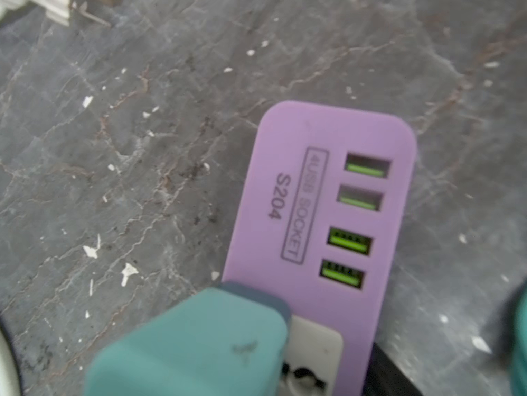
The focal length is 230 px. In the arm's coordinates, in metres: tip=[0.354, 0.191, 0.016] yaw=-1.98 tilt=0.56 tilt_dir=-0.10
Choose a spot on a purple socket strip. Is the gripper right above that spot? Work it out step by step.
Purple socket strip: pixel (318, 199)
Going straight down, the gripper lands at: (271, 328)
Gap right in the image ≈ 0.021 m
Gap up in the image ≈ 0.050 m
Image right, in the arm's axes = (cos(yaw), sin(yaw)) = (cos(-1.98), sin(-1.98)) = (-0.398, -0.917)
Image up, in the arm's axes = (-sin(yaw), cos(yaw)) = (0.917, -0.398)
Move = gap right · image right + gap up · image up = 0.021 · (-0.398, -0.917) + 0.050 · (0.917, -0.398) = (0.037, -0.039) m
New position = tip + move = (0.354, 0.191) + (0.037, -0.039) = (0.391, 0.152) m
Distance to move = √(0.037² + (-0.039)²) = 0.054 m
Lined up (within 0.02 m)? 0.054 ≥ 0.02, so no
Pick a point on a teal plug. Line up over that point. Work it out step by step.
Teal plug: pixel (186, 354)
Going straight down, the gripper lands at: (271, 328)
Gap right in the image ≈ -0.007 m
Gap up in the image ≈ 0.019 m (measured in the arm's xy plane; from this camera angle, the point appears below the landing spot)
Image right, in the arm's axes = (cos(yaw), sin(yaw)) = (cos(-1.98), sin(-1.98)) = (-0.398, -0.917)
Image up, in the arm's axes = (-sin(yaw), cos(yaw)) = (0.917, -0.398)
Move = gap right · image right + gap up · image up = -0.007 · (-0.398, -0.917) + 0.019 · (0.917, -0.398) = (0.020, -0.001) m
New position = tip + move = (0.354, 0.191) + (0.020, -0.001) = (0.374, 0.190) m
Distance to move = √(0.020² + (-0.001)²) = 0.02002 m
Already lined up (within 0.02 m)? 0.02002 ≥ 0.02, so no
